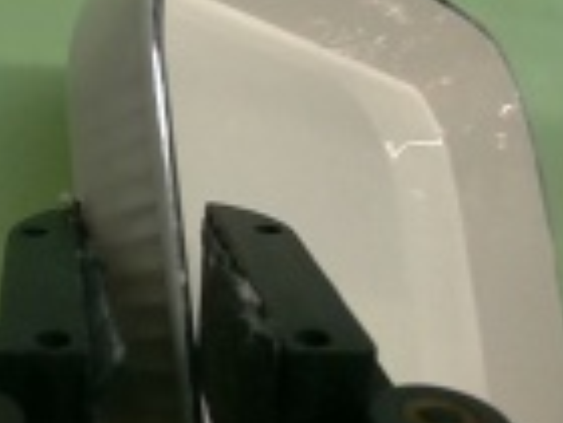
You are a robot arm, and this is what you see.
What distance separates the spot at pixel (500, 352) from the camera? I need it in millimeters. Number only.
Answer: 208
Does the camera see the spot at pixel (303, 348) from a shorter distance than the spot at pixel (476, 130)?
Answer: yes
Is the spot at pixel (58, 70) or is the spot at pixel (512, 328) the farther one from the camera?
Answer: spot at pixel (512, 328)
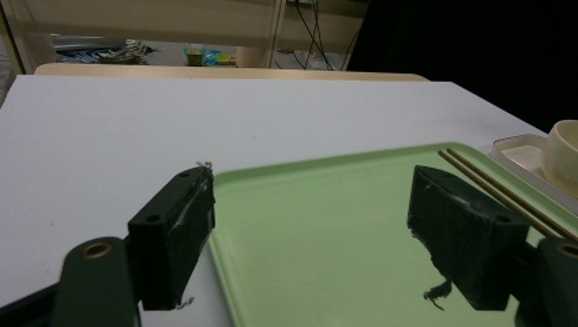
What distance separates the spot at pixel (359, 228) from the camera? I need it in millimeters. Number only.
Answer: 255
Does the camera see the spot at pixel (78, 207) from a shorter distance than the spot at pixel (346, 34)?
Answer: yes
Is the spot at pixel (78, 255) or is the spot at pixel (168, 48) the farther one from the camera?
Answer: spot at pixel (168, 48)
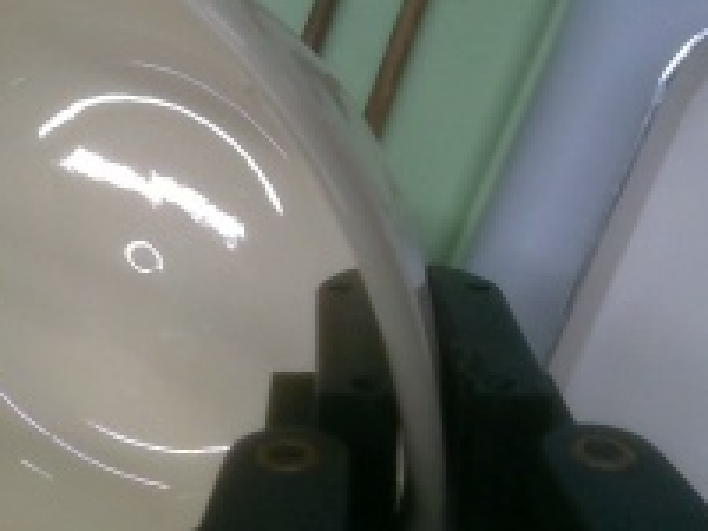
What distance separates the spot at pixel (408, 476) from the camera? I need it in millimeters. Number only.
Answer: 80
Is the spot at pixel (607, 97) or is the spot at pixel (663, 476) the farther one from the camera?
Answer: spot at pixel (607, 97)
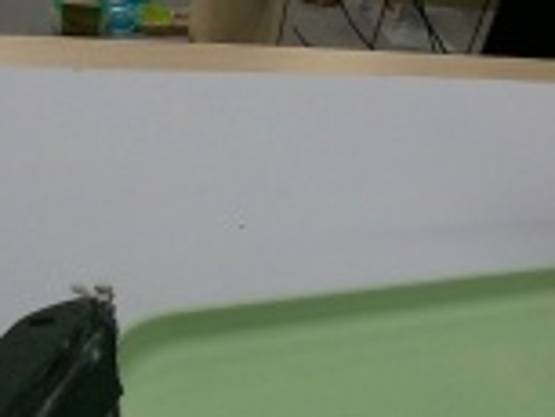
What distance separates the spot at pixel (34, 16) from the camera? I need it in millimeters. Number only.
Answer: 2454
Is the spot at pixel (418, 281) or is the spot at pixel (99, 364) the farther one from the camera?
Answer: spot at pixel (418, 281)
